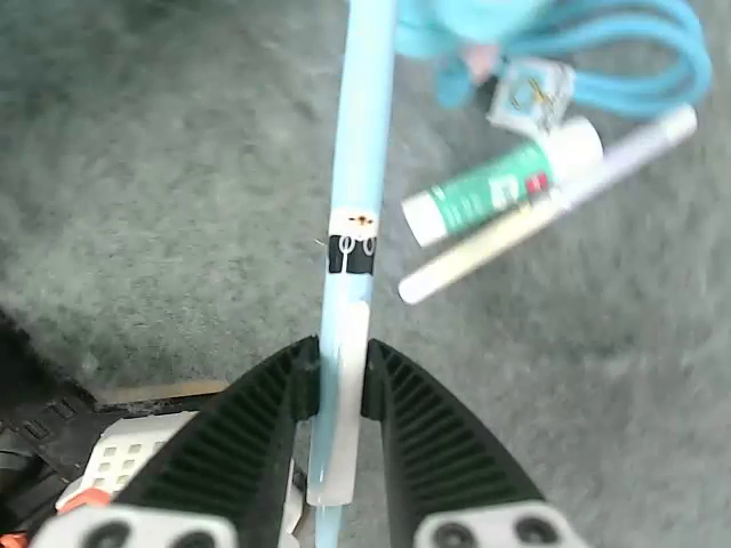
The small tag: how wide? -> Somewhere near 3.2 cm.
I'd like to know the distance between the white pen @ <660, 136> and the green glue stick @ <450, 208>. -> My estimate is 10.2 cm.
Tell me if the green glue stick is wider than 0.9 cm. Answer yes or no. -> Yes.
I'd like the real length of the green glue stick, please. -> It's about 8.4 cm long.
